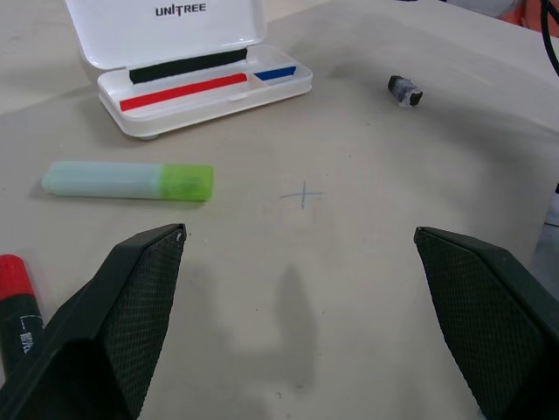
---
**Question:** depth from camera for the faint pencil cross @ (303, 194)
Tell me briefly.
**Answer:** It's 23.1 cm away.

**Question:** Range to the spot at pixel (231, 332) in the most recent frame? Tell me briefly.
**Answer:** Depth: 16.4 cm.

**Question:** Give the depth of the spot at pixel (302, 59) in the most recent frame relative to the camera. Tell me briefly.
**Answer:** Estimated at 38.6 cm.

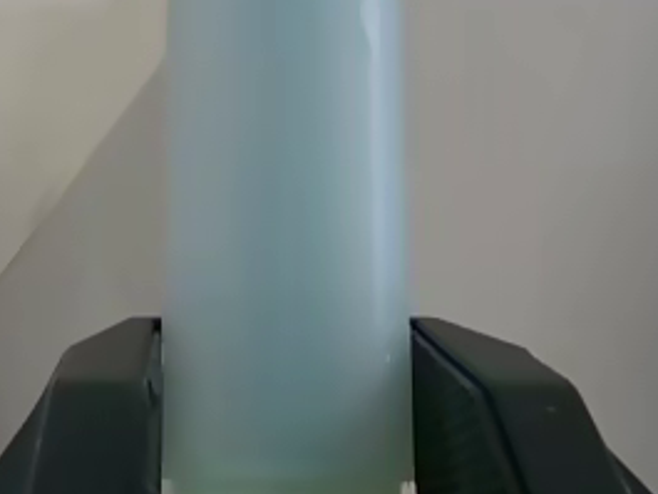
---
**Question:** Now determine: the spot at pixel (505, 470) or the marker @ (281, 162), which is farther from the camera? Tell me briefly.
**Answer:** The more distant is the marker @ (281, 162).

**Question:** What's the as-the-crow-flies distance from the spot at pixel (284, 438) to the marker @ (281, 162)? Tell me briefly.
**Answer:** My estimate is 2.6 cm.

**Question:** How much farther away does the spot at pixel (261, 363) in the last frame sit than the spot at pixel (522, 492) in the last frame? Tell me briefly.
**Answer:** Looks like 2.4 cm.

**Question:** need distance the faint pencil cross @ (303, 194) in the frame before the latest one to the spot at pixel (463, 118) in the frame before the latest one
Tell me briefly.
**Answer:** 20.2 cm

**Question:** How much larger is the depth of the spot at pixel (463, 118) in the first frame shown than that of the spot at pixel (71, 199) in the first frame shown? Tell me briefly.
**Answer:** That's about 11.7 cm.

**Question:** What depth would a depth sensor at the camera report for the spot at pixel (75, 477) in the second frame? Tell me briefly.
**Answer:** Roughly 6.8 cm.

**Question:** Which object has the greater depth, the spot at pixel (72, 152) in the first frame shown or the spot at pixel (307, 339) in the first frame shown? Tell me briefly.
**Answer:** Farther: the spot at pixel (72, 152) in the first frame shown

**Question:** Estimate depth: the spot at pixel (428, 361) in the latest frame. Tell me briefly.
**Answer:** I'd estimate 9.0 cm.

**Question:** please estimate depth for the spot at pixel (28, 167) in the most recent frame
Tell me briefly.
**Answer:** I'd say 18.4 cm.

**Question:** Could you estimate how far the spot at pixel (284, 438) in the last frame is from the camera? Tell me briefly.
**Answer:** I'd say 9.1 cm.

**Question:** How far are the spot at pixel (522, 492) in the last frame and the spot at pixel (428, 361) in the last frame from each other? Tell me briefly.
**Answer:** Around 2.3 cm.

